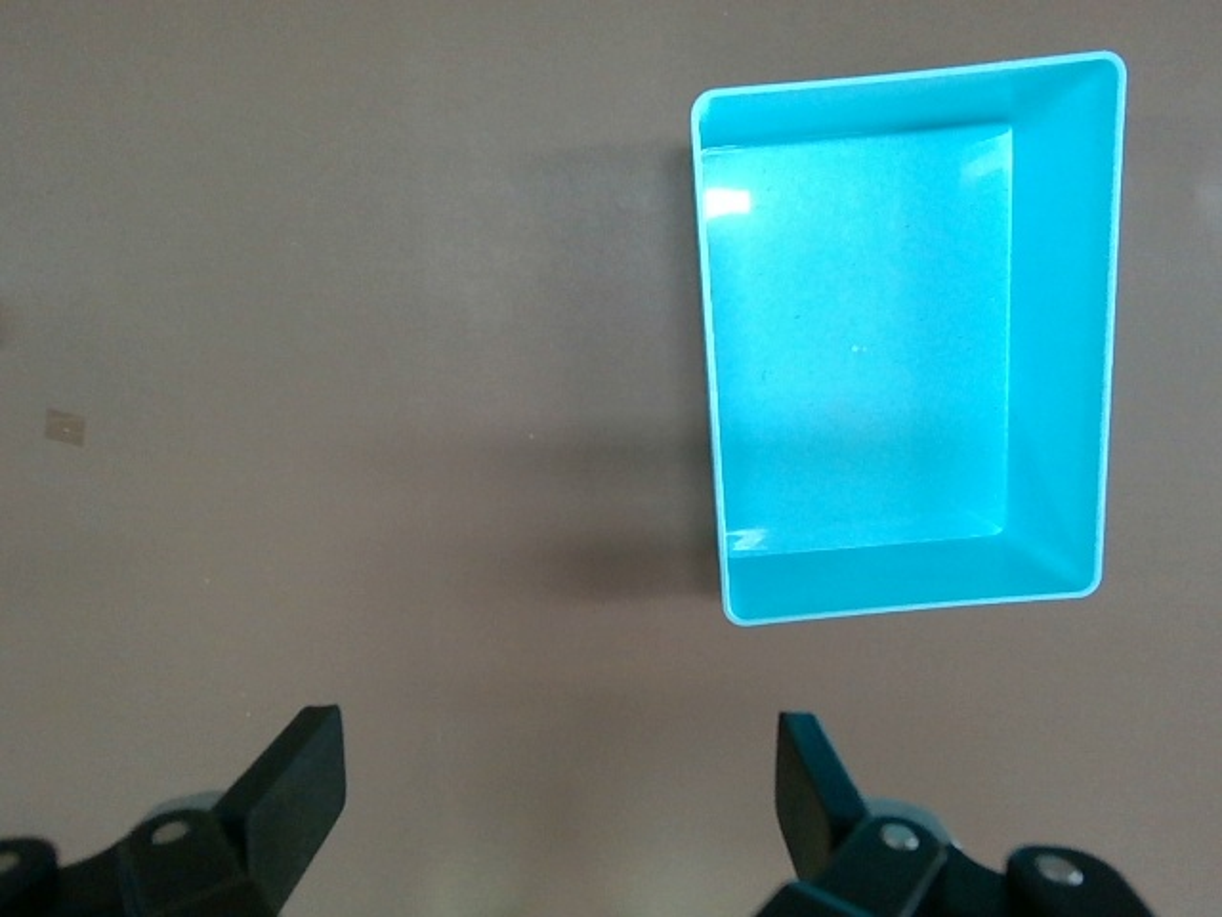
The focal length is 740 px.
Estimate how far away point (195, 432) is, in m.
0.547
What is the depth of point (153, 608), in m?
0.575
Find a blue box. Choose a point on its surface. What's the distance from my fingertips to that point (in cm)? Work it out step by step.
Where the fingertips would meet: pixel (567, 730), depth ≈ 16.4 cm
Blue box: pixel (909, 230), depth ≈ 51.5 cm
Ahead = object depth - fingertip depth = 51.5 - 16.4 = 35.1 cm
Right of the fingertips ≈ 21.7 cm
Down from the fingertips ≈ -22.2 cm
Straight-line distance = √(ahead² + right² + down²) = √(35.1² + 21.7² + (-22.2)²) = 46.9 cm
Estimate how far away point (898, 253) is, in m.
0.518
